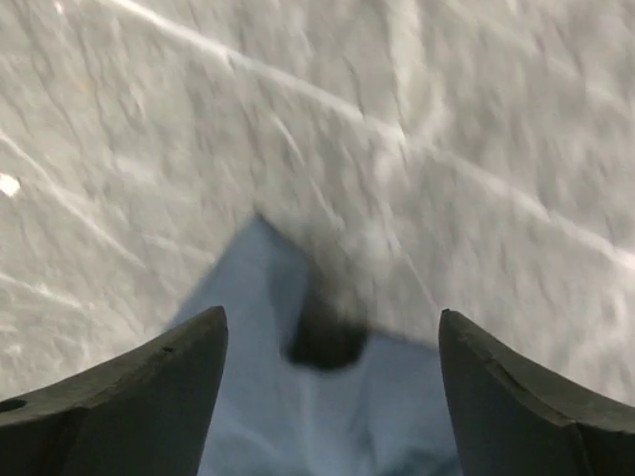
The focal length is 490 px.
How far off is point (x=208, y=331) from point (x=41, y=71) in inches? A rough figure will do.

Looks like 4 in.

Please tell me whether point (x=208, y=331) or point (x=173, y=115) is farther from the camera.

The farther one is point (x=173, y=115).

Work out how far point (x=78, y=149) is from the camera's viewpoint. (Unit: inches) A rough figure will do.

Estimated at 7 in.

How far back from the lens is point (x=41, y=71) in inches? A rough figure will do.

Approximately 6 in.

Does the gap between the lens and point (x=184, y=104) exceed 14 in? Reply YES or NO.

NO

